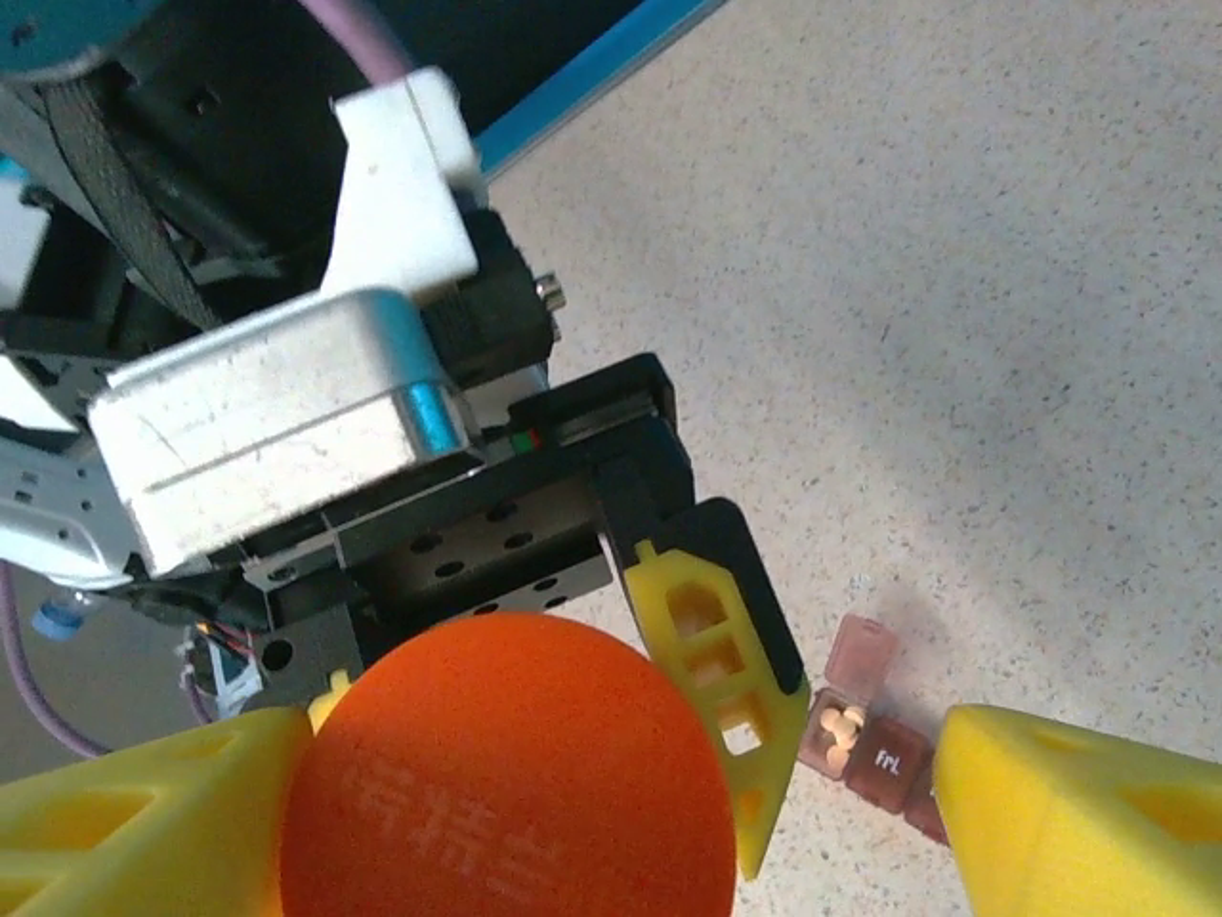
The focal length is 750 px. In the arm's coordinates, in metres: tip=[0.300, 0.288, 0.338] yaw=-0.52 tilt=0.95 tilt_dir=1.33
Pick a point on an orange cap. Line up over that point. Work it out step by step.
Orange cap: pixel (516, 765)
Spot straight below the gripper: (624, 744)
Gap right in the picture ~ -0.005 m
Gap up in the picture ~ -0.003 m
Picture right, in the arm's axes = (cos(yaw), sin(yaw)) = (cos(-0.52), sin(-0.52)) = (0.868, -0.497)
Picture up, in the arm's axes = (-sin(yaw), cos(yaw)) = (0.497, 0.868)
Move = gap right * picture right + gap up * picture up = -0.005 * (0.868, -0.497) + (-0.003) * (0.497, 0.868) = (-0.006, 0.000) m
Goal = tip + move = (0.300, 0.288) + (-0.006, 0.000) = (0.294, 0.288) m
Length of the move = sqrt((-0.006)**2 + 0.000**2) = 0.006 m
Lined up to begin with (within 0.02 m)? 0.006 < 0.02, so yes
